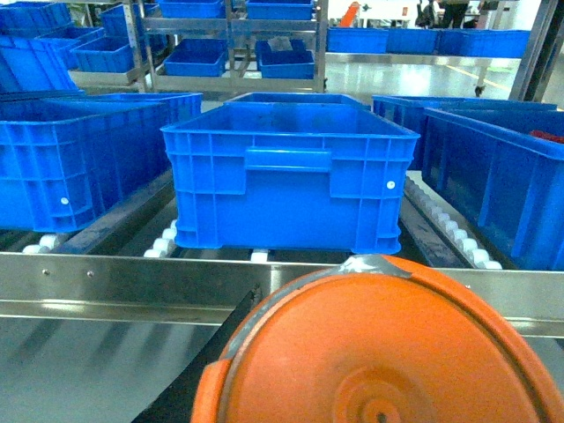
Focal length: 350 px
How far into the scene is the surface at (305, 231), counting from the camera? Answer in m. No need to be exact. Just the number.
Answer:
0.47
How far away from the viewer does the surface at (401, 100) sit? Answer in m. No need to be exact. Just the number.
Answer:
0.92
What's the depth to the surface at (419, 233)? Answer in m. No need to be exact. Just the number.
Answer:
0.52
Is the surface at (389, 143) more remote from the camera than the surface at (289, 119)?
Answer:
no
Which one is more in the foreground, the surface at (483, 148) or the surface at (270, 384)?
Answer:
surface at (270, 384)
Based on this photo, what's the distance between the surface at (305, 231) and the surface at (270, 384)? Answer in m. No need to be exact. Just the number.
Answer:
0.38
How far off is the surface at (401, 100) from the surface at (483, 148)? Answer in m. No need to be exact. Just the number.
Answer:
0.42
